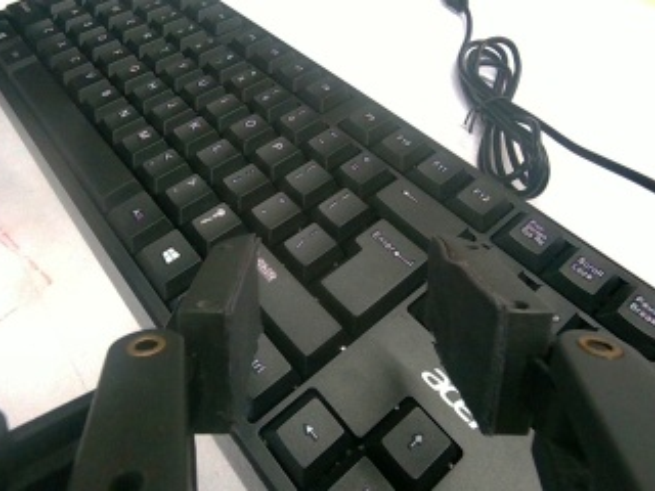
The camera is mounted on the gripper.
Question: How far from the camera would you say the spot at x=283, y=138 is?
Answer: The spot at x=283, y=138 lies at roughly 17.9 centimetres from the camera.

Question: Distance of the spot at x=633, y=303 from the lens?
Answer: The scene depth at the spot at x=633, y=303 is 13.7 centimetres.

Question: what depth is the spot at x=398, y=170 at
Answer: Along the camera's viewing axis, the spot at x=398, y=170 is 17.3 centimetres out.

